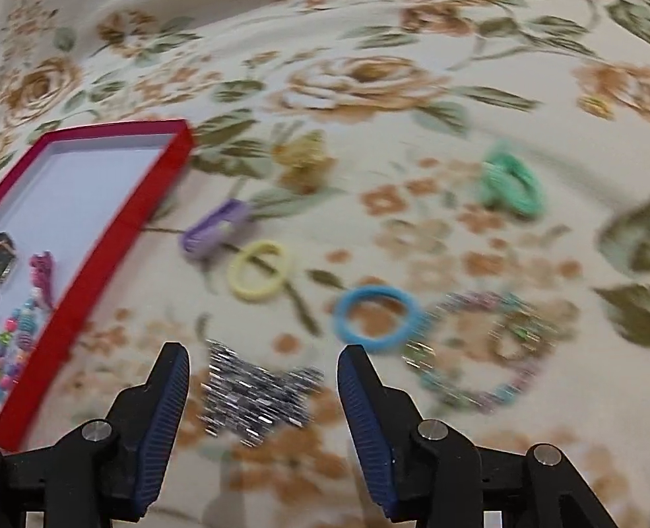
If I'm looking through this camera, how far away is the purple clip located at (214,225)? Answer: 9.2 inches
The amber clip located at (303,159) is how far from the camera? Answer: 9.8 inches
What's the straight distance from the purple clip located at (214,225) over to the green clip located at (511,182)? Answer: 7.0 inches
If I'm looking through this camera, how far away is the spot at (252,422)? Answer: 6.4 inches
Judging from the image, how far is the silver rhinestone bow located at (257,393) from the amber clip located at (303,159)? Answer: 5.8 inches
